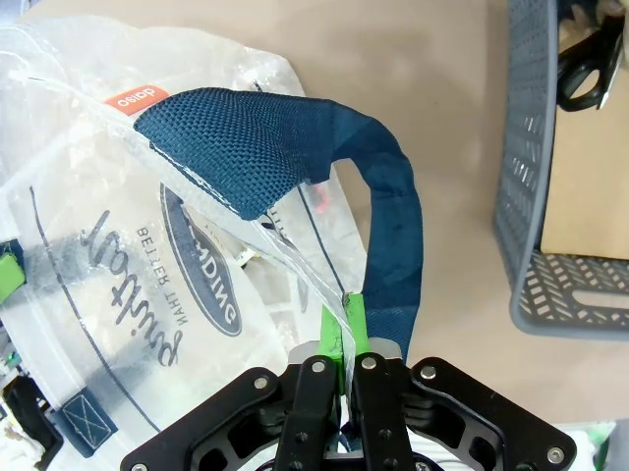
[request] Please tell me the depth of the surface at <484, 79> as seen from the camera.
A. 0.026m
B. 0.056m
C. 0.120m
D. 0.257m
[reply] D. 0.257m
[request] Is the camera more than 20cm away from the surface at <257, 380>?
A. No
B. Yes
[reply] A. No
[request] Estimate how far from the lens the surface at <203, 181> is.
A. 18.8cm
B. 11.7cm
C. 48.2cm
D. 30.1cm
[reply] B. 11.7cm
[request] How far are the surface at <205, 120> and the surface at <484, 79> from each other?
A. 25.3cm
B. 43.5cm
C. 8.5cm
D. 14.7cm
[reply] A. 25.3cm
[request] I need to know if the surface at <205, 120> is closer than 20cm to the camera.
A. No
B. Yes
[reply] B. Yes
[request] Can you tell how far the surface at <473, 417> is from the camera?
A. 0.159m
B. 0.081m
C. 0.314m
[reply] B. 0.081m
